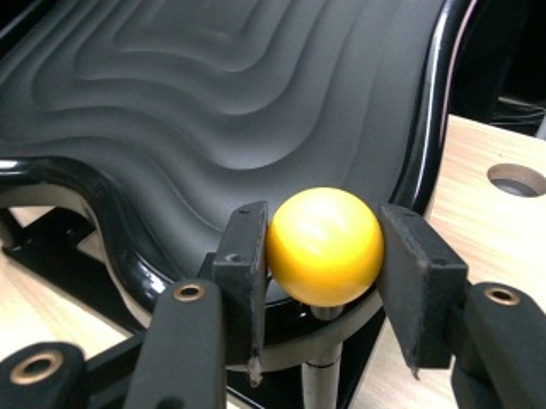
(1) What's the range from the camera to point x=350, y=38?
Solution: 7.0 inches.
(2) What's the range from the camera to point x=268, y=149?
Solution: 6.6 inches.
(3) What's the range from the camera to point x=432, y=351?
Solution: 2.9 inches.
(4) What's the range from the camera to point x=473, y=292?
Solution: 2.6 inches.
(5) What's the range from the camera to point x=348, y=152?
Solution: 6.1 inches.
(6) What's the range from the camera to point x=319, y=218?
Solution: 3.3 inches.
